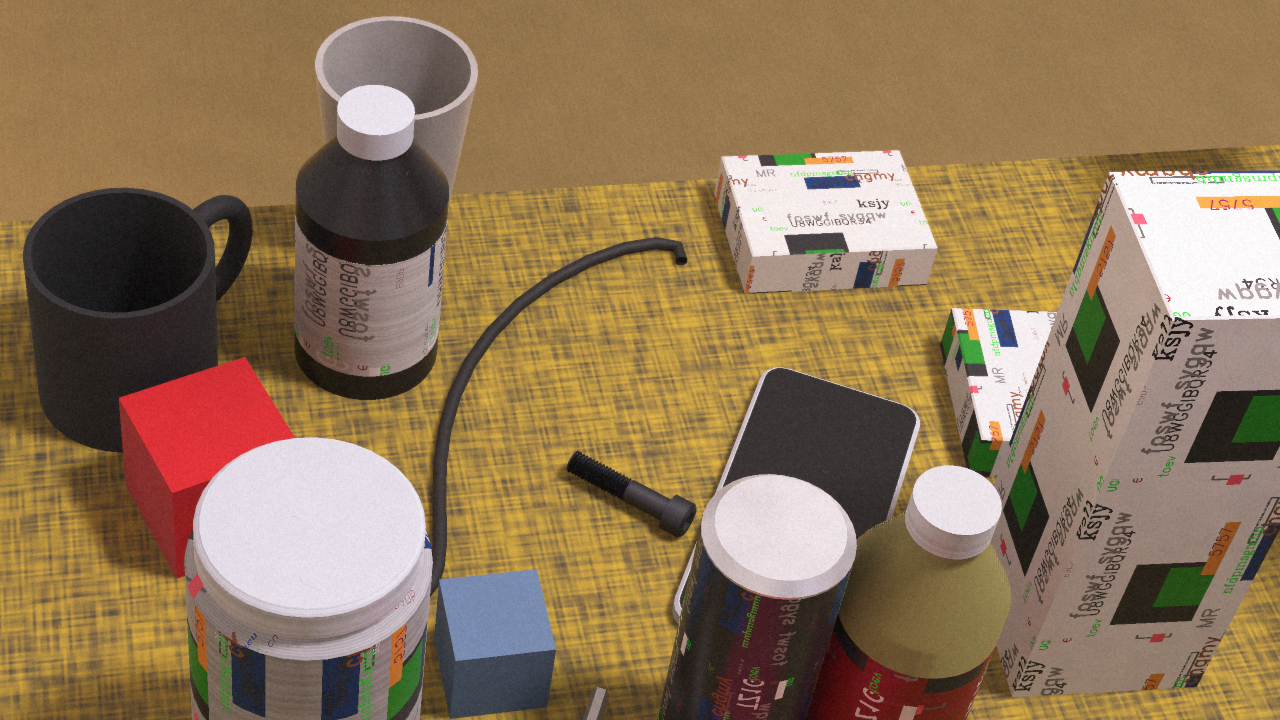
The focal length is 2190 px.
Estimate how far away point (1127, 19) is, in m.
2.270
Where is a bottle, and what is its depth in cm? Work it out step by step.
Location: (369, 251)
Endpoints: (295, 241), (445, 243)
Span in the image = sqrt((445 - 295)^2 + (243 - 241)^2) = 150 px
Real span: about 6.0 cm
Distance = focal length * real span / span in the image = 2190 * 6.0 / 150 = 87.6 cm
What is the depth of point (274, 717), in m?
0.704
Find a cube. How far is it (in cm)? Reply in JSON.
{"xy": [494, 643], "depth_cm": 80.7}
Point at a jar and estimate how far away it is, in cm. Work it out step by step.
Location: (308, 587)
Endpoints: (185, 578), (431, 578)
Span in the image = 431 - 185 = 246 px
Real span: about 7.8 cm
Distance = focal length * real span / span in the image = 2190 * 7.8 / 246 = 69.4 cm
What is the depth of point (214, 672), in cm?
70.3
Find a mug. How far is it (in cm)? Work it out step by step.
Location: (119, 274)
Endpoints: (29, 313), (216, 327)
Span in the image = sqrt((216 - 29)^2 + (327 - 313)^2) = 188 px
Real span: about 7.2 cm
Distance = focal length * real span / span in the image = 2190 * 7.2 / 188 = 83.9 cm
